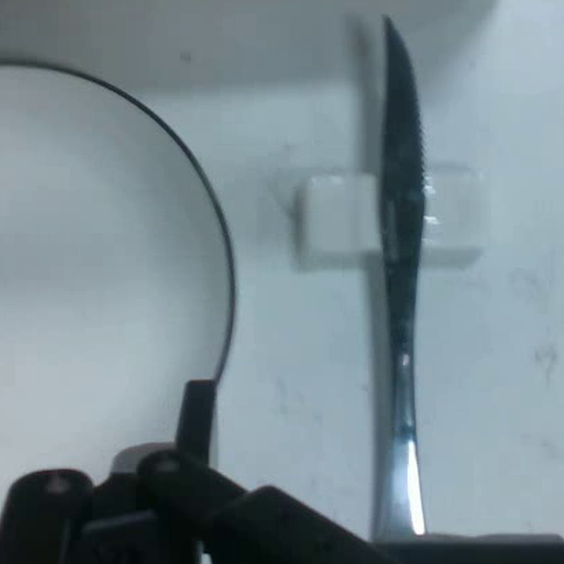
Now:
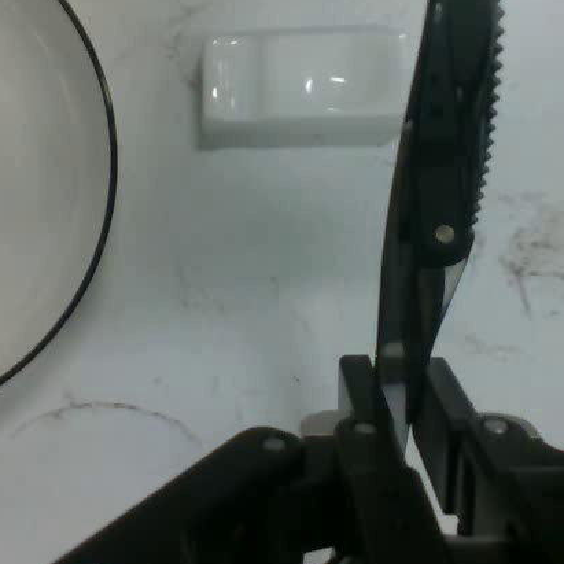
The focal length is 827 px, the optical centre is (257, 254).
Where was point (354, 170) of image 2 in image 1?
[437, 290]
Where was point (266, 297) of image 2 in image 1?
[360, 405]
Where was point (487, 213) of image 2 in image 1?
[559, 330]
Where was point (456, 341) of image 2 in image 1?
[533, 447]
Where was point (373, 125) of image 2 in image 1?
[457, 253]
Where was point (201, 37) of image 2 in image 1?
[299, 173]
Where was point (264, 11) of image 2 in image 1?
[354, 148]
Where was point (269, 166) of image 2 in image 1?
[361, 286]
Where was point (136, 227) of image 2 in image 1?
[242, 340]
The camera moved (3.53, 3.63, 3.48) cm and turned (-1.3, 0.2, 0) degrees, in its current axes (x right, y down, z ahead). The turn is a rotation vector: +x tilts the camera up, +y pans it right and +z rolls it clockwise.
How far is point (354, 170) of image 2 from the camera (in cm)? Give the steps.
Match in image 1: (437, 290)
Lens distortion: small
With the camera's turn undone = (437, 290) rotated by (1.3, -0.2, 0) degrees = (434, 271)
Shift in y = 271 − 170 = 101 px
Pixels from centre = 271 − 254 = 17 px
Depth = (focal length × move down − pixels from centre × move ahead) / shift = (827 × 3.63 − 17 × 3.48) / 101 = (3002.01 − 59.16) / 101 = 2942.85 / 101 = 29.1 cm
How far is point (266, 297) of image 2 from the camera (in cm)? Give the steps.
Match in image 1: (360, 405)
Lens distortion: small
With the camera's turn undone = (360, 405) rotated by (1.3, -0.2, 0) degrees = (357, 386)
Shift in x = 357 − 266 = 91 px
Pixels from centre = 357 − 257 = 100 px
Depth = (focal length × move right − pixels from centre × move ahead) / shift = (827 × 3.53 − 100 × 3.48) / 91 = (2919.31 − 348) / 91 = 2571.31 / 91 = 28.3 cm
